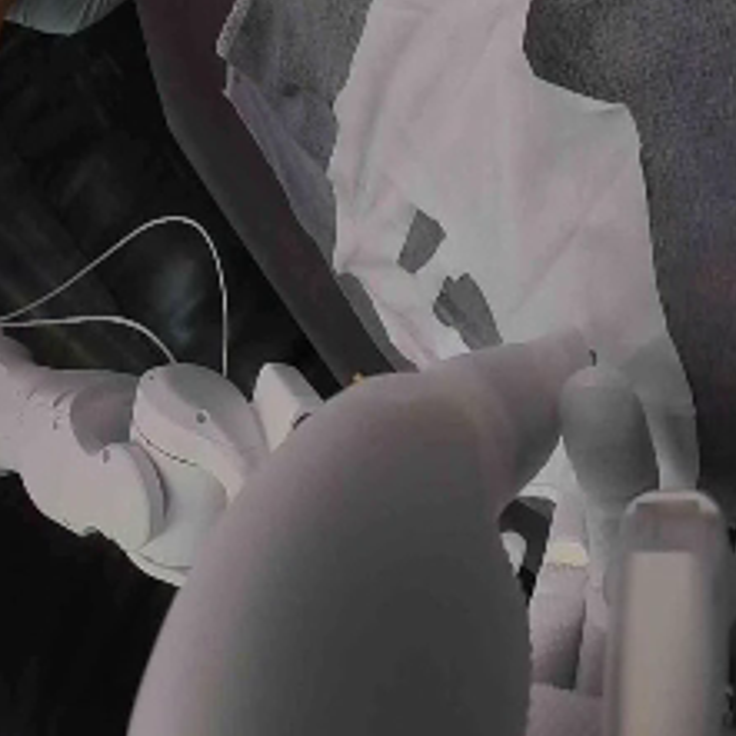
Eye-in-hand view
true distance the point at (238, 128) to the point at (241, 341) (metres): 0.874
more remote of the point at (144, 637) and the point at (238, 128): point at (144, 637)
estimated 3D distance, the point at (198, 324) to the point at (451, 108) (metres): 1.141
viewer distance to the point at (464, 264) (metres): 0.177
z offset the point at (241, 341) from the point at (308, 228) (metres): 0.891
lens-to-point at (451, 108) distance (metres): 0.132
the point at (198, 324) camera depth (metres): 1.172
